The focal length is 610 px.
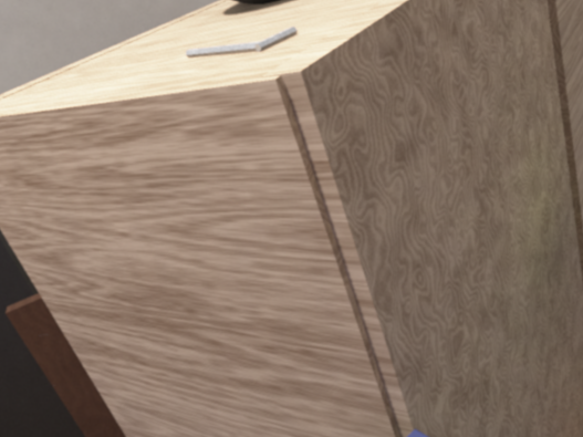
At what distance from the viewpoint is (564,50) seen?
0.45 m

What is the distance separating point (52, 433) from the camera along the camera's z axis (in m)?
1.89

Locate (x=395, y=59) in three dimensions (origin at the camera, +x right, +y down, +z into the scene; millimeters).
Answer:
(44, -67, 254)

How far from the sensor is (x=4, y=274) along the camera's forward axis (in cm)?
169.1

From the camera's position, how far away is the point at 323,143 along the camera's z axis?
8.45 inches

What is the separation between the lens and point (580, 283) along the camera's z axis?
20.88 inches

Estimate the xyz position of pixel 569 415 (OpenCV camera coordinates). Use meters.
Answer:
(0.237, 0.168, 0.507)

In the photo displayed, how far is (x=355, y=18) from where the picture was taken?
10.24 inches

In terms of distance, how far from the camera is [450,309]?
12.01 inches

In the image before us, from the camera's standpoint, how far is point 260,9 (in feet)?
1.30

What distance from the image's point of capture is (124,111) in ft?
0.85

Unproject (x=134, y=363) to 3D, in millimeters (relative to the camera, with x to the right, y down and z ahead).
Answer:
(-97, 90, 389)
